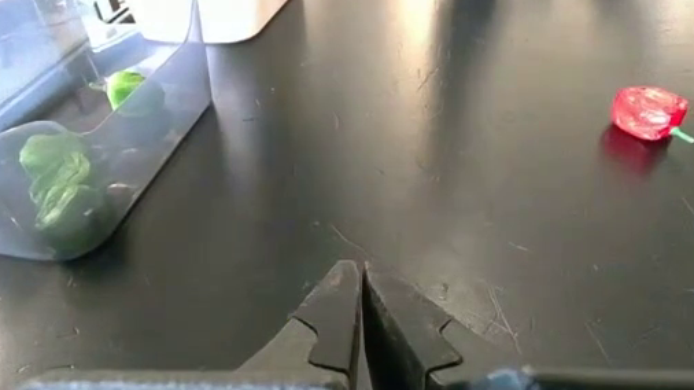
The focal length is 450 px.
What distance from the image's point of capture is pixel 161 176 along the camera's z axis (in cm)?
26.6

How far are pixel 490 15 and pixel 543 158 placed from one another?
8.44 inches

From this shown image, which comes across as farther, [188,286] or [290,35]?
[290,35]

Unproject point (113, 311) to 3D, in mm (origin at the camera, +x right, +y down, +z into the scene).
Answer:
(-106, 52, 193)

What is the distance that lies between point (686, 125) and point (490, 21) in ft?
0.626

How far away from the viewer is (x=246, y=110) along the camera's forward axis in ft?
1.045

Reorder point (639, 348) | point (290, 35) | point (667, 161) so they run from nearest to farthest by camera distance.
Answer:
point (639, 348) → point (667, 161) → point (290, 35)

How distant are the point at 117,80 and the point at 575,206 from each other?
11.48 inches

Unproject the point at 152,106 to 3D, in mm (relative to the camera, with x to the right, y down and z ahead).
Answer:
(-114, -52, 255)

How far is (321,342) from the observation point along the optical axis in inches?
2.53

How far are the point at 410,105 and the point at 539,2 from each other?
0.223 metres

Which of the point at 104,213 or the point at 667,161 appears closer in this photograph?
the point at 104,213

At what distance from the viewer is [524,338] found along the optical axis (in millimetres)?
177

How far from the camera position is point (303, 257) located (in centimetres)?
21.2

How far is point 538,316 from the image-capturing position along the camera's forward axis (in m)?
0.185

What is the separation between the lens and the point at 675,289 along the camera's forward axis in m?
0.193

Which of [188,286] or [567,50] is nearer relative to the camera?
[188,286]

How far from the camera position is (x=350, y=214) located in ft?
0.766

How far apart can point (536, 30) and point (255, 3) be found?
246 millimetres

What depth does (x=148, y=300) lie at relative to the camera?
197 millimetres

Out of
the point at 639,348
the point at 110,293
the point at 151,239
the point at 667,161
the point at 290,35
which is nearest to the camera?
the point at 639,348

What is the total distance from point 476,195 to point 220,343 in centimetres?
14.9

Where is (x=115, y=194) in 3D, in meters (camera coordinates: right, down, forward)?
(-0.125, 0.000, 0.233)
